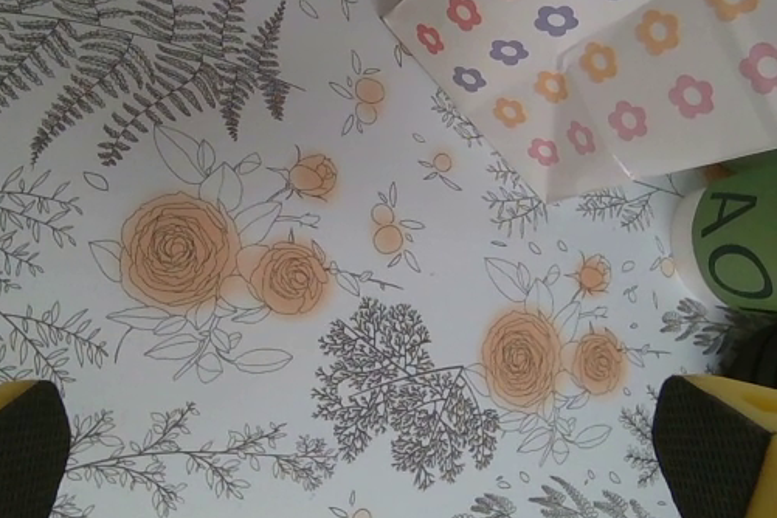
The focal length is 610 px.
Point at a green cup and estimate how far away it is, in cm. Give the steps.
Location: (754, 239)
Edge pixels: (755, 168), (755, 310)
Span in the image = 310 − 168 = 142 px
Physical span ≈ 6.4 cm
Distance from the camera = focal length × physical span / span in the image = 610 × 6.4 / 142 = 27.5 cm
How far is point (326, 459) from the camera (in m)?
0.22
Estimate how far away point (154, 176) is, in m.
0.21
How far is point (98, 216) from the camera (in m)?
0.20
